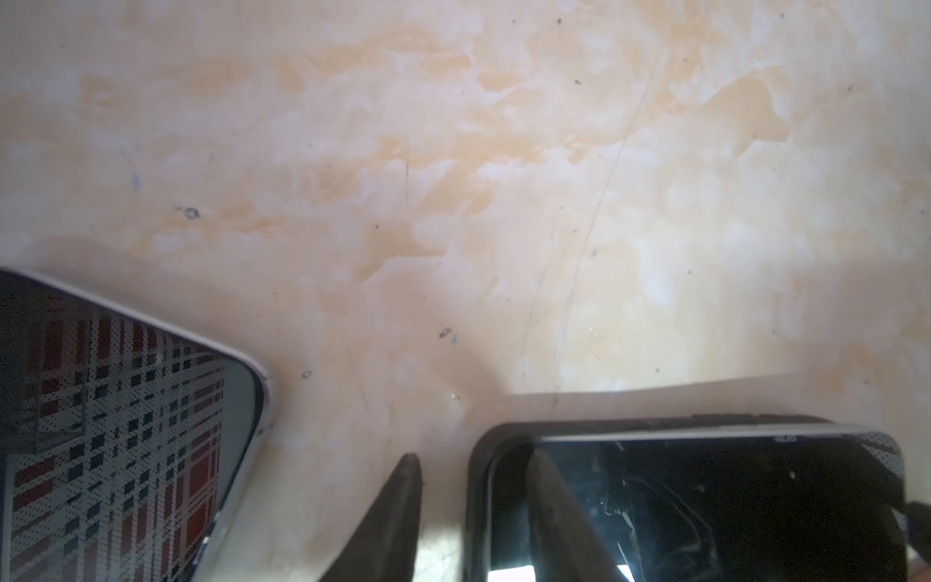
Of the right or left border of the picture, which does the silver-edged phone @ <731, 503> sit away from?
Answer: Left
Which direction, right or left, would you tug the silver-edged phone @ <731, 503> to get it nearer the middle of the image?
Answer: Left
